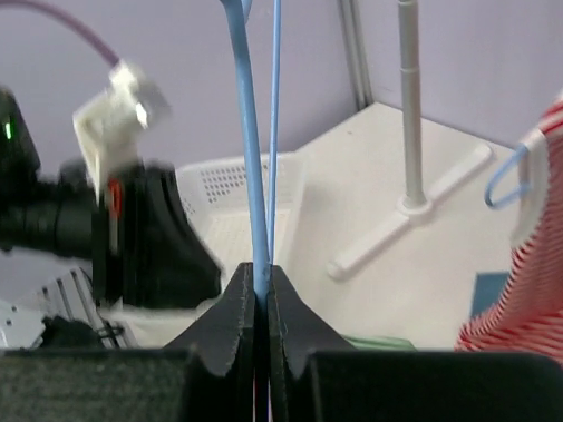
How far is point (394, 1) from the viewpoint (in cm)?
82.2

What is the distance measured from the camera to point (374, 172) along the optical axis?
0.830m

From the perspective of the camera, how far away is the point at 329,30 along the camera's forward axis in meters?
0.921

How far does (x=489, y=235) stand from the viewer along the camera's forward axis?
25.49 inches

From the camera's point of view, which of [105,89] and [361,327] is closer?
[361,327]

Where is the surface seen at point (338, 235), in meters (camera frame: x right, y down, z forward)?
(0.093, 0.041, 0.725)

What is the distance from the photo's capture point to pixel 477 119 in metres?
0.814

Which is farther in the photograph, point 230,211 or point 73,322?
point 230,211

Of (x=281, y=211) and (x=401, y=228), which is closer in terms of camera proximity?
(x=401, y=228)

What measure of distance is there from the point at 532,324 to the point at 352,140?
551 mm

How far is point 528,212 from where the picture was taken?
1.065 feet

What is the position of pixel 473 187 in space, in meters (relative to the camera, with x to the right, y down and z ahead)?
(0.317, -0.039, 0.732)

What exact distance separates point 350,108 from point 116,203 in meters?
0.854

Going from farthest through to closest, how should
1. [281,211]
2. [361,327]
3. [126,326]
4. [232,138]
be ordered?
[232,138] > [281,211] > [126,326] > [361,327]

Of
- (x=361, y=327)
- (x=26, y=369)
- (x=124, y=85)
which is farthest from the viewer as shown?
(x=361, y=327)

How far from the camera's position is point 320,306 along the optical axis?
62.7cm

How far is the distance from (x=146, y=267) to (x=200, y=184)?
52.7cm

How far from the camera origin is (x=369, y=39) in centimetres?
93.0

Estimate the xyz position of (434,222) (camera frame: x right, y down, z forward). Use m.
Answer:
(0.241, 0.018, 0.696)

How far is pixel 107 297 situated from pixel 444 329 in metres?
0.424

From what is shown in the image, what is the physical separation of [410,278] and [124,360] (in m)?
0.629

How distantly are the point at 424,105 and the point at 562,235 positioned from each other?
60.9 centimetres

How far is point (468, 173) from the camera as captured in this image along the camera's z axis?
29.18 inches
